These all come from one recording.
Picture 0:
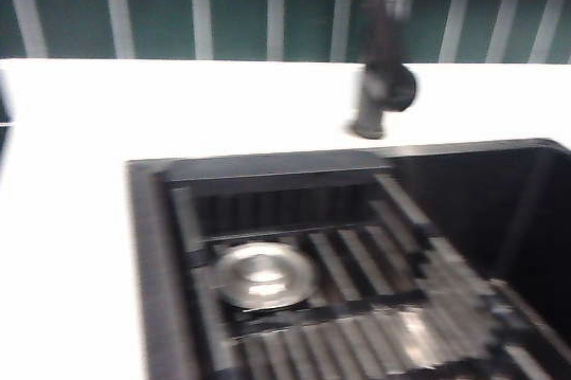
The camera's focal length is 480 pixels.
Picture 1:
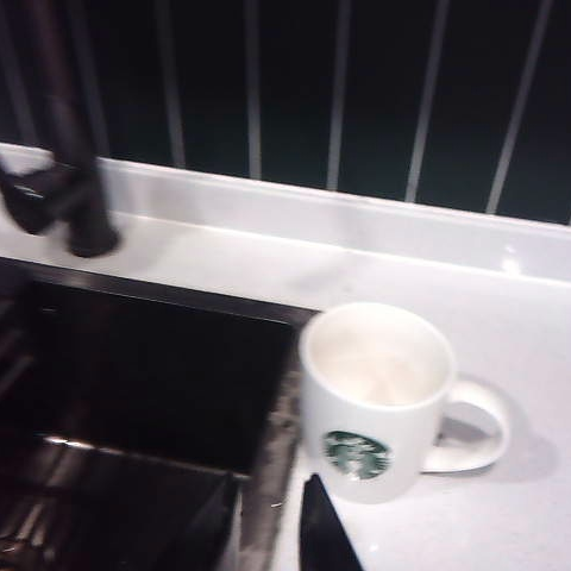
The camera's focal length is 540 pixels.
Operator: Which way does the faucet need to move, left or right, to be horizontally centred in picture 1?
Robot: right
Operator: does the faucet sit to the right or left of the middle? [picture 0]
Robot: right
